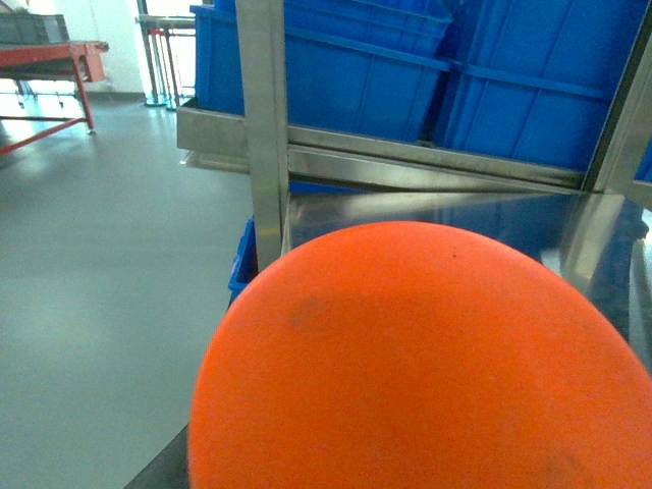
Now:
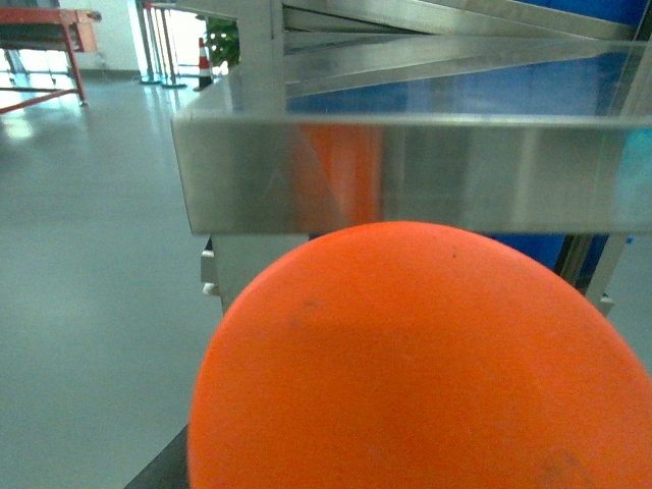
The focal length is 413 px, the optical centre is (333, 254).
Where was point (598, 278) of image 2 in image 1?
hidden
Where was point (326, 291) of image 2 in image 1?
moved
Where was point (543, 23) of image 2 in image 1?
[507, 172]
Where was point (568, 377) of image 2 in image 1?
on the gripper
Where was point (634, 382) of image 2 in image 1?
on the gripper
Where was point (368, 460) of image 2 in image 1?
on the gripper
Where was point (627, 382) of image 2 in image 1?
on the gripper
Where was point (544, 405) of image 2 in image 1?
on the gripper
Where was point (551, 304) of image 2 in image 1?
on the gripper
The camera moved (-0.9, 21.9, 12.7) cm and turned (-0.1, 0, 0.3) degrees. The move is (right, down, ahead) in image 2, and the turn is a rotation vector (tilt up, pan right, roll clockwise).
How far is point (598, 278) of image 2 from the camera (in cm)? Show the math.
Match in image 1: hidden, so can't triangulate
Depth by eye ~ 79.9 cm
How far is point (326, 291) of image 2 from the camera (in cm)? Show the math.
Match in image 1: it moved, so can't triangulate
Depth by eye ~ 7.0 cm
